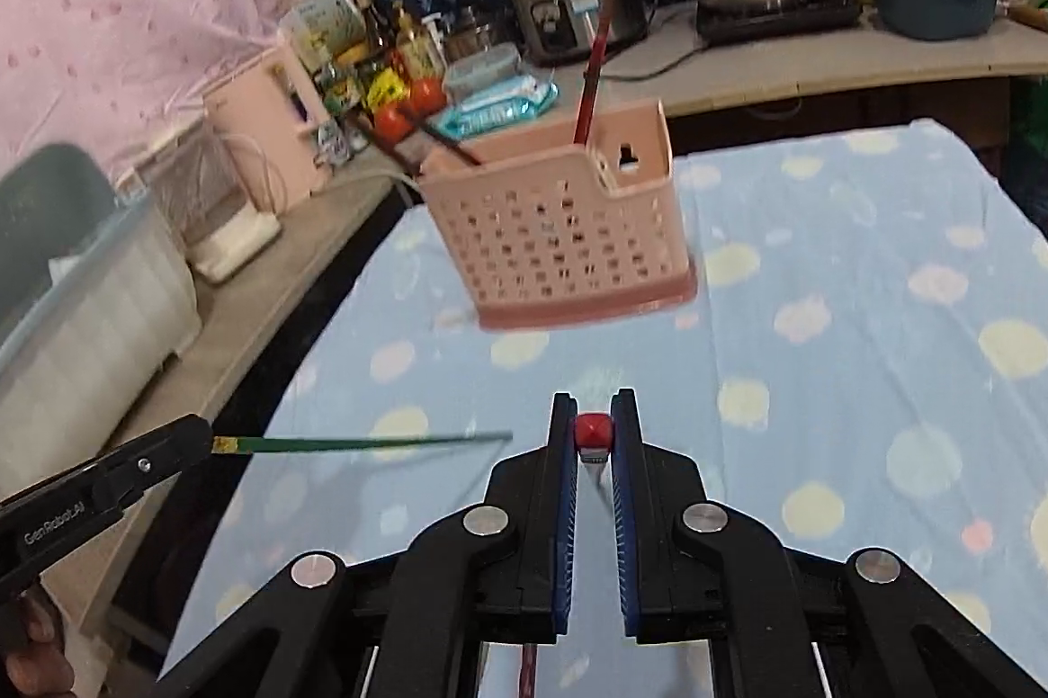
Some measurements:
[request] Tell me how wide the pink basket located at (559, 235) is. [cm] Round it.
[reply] The pink basket located at (559, 235): about 18 cm.
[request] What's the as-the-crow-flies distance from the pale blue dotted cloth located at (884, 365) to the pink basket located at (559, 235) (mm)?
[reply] Best guess: 242 mm.
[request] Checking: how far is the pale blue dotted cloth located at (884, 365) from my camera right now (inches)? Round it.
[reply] About 13 in.
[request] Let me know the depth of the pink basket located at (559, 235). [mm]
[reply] Somewhere near 401 mm.
